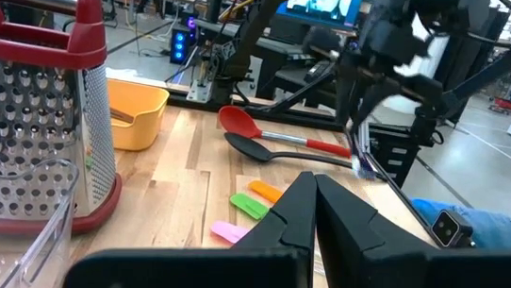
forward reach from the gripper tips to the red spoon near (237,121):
0.416 meters
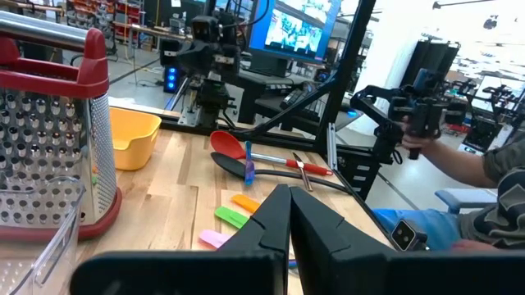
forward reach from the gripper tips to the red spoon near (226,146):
0.416 meters
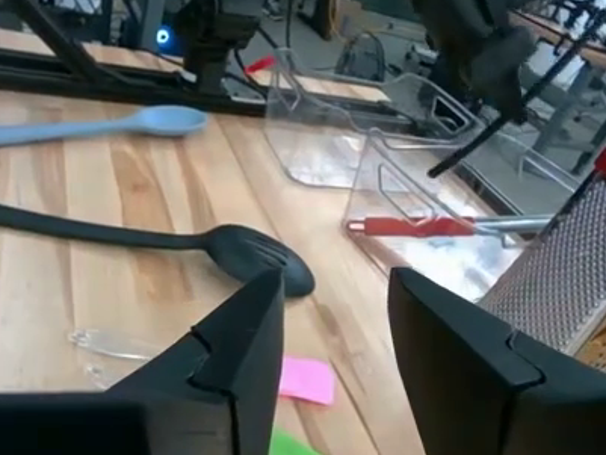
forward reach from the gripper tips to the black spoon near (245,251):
0.274 meters
